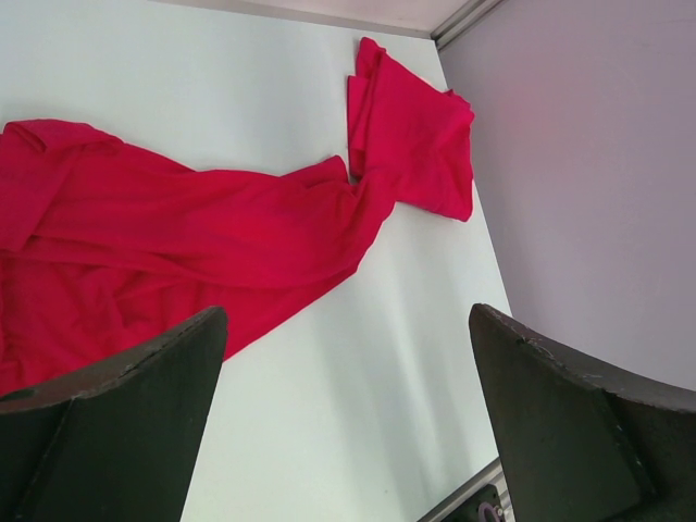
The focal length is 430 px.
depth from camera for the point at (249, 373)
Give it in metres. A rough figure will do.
roughly 0.47 m
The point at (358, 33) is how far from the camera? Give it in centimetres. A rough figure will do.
roughly 66 cm
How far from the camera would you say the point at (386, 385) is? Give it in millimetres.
roughly 570 mm
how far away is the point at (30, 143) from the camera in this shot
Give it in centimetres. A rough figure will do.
roughly 38 cm
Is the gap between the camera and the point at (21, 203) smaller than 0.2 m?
no
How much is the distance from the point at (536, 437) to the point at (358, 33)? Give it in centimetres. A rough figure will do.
roughly 69 cm
